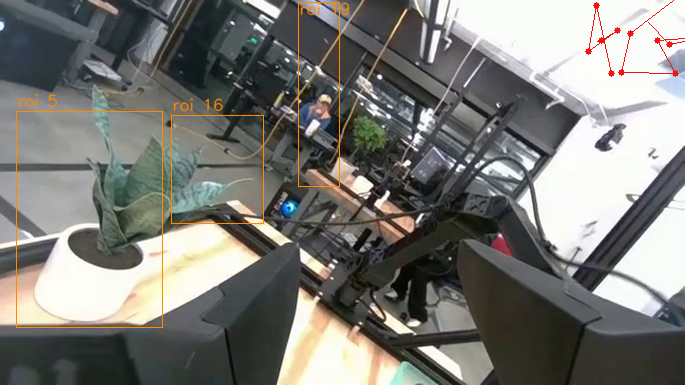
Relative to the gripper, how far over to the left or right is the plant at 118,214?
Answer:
25.8 cm to the left
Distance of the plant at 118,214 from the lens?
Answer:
~37.2 cm
